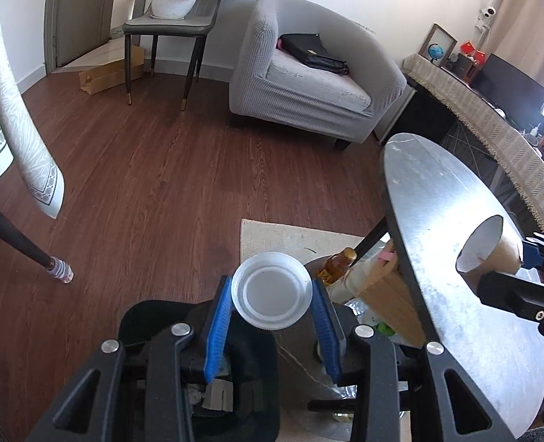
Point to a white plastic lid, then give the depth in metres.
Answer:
(270, 290), 0.119 metres

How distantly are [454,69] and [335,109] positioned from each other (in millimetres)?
1183

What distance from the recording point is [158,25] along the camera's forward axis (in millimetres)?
711

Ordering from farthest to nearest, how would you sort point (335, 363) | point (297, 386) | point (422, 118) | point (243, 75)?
1. point (422, 118)
2. point (243, 75)
3. point (297, 386)
4. point (335, 363)

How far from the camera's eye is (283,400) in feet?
1.273

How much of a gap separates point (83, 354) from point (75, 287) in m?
0.183

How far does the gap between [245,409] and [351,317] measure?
0.523 metres

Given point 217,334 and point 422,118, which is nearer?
point 217,334

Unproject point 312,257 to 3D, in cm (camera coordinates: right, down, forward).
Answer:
(13.2, 11.8, 78.5)

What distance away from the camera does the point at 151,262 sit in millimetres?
610

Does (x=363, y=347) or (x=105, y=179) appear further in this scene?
(x=105, y=179)

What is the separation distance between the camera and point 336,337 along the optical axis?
0.249 feet

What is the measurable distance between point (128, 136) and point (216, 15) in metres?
0.788

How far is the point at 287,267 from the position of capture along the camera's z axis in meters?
0.124

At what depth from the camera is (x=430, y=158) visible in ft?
0.979

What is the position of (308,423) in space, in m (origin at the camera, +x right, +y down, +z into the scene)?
(0.073, 0.405, 0.365)

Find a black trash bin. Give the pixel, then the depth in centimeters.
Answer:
(241,408), 43.1 centimeters

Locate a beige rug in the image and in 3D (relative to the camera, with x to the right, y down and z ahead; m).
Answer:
(273,236), at (0.004, 0.050, 0.789)

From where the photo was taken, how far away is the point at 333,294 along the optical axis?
0.509 meters

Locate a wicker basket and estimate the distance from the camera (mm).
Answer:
[381, 291], 294 mm

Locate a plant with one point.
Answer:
[174, 4]

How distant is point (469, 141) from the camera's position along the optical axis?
1227 millimetres

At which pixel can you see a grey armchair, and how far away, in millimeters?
[314,80], 862 millimeters
